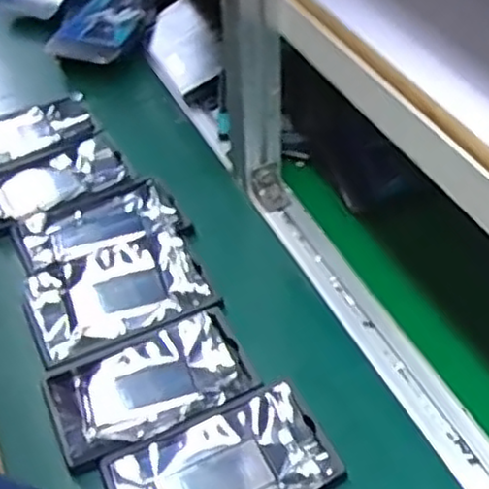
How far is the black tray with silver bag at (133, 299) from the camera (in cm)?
64.5
